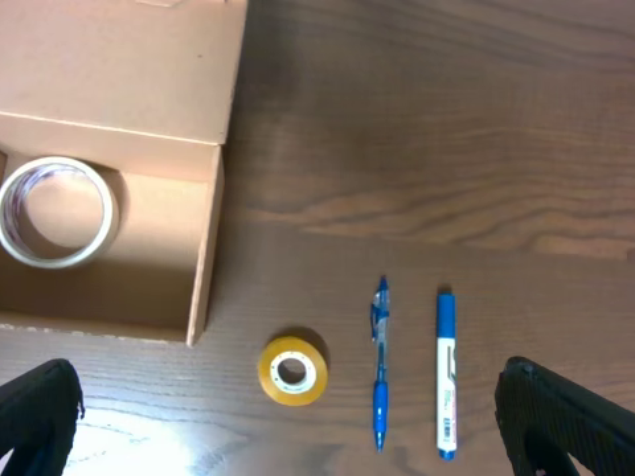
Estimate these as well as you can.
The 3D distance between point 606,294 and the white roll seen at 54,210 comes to 51.2 cm.
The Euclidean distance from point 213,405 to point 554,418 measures 32.1 cm.
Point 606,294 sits 43.2 cm from the camera.
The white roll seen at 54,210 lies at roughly 34.5 cm from the camera.
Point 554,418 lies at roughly 7.9 cm from the camera.
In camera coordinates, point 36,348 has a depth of 33.2 cm.
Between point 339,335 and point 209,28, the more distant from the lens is point 339,335.
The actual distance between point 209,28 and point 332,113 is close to 13.6 cm.
